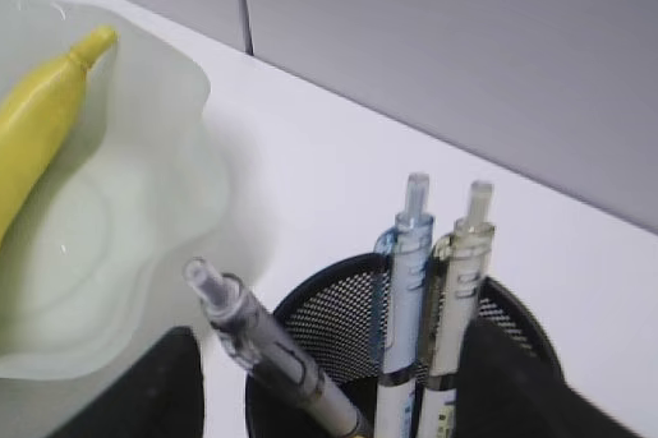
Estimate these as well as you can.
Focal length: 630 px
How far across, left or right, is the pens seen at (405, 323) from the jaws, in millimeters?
right 19 millimeters

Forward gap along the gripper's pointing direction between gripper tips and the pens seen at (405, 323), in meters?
approximately 0.033 meters

